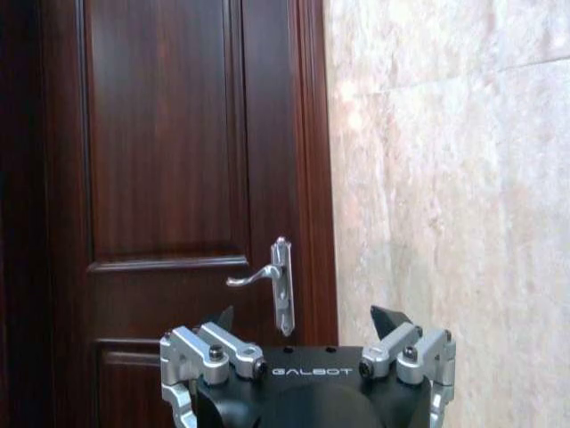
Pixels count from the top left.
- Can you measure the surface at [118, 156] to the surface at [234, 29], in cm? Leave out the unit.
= 36.5
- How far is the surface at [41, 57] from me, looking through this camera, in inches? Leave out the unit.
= 29.7
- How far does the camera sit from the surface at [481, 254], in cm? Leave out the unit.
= 42.1
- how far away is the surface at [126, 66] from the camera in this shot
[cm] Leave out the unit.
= 70.2
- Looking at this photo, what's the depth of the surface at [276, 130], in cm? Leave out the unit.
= 60.0
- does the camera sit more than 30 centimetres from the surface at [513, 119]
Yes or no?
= yes
